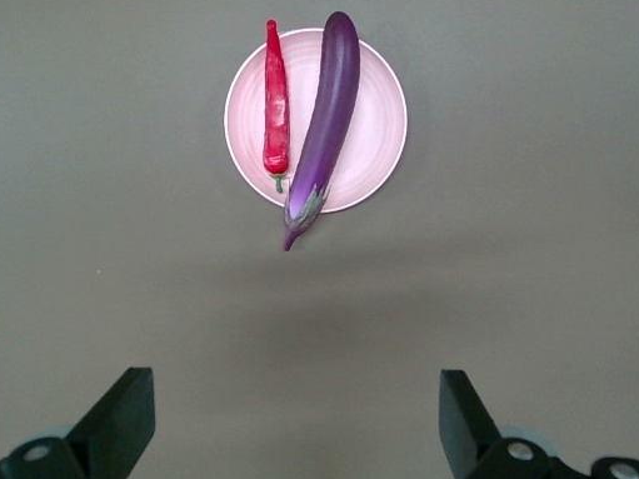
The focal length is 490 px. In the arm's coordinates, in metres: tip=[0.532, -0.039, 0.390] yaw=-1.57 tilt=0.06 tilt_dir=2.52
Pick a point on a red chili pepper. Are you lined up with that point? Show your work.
Red chili pepper: at (276, 96)
Where the gripper would land: (332, 205)
Offset right in the picture ~ -0.056 m
Offset up in the picture ~ 0.119 m
Picture right, in the arm's axes = (cos(yaw), sin(yaw)) = (cos(-1.57), sin(-1.57)) = (0.001, -1.000)
Picture up, in the arm's axes = (-sin(yaw), cos(yaw)) = (1.000, 0.001)
Move = offset right * picture right + offset up * picture up = -0.056 * (0.001, -1.000) + 0.119 * (1.000, 0.001) = (0.119, 0.056) m
New position = tip + move = (0.532, -0.039) + (0.119, 0.056) = (0.651, 0.017) m
Length of the move = sqrt(0.119**2 + 0.056**2) = 0.132 m
Lined up (within 0.02 m)? 0.132 >= 0.02, so no
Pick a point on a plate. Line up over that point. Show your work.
Plate: at (377, 134)
Where the gripper would land: (332, 205)
Offset right in the picture ~ 0.050 m
Offset up in the picture ~ 0.077 m
Picture right, in the arm's axes = (cos(yaw), sin(yaw)) = (cos(-1.57), sin(-1.57)) = (0.001, -1.000)
Picture up, in the arm's axes = (-sin(yaw), cos(yaw)) = (1.000, 0.001)
Move = offset right * picture right + offset up * picture up = 0.050 * (0.001, -1.000) + 0.077 * (1.000, 0.001) = (0.077, -0.050) m
New position = tip + move = (0.532, -0.039) + (0.077, -0.050) = (0.609, -0.089) m
Length of the move = sqrt(0.077**2 + (-0.050)**2) = 0.092 m
Lined up before the move (within 0.02 m)? 0.092 >= 0.02, so no
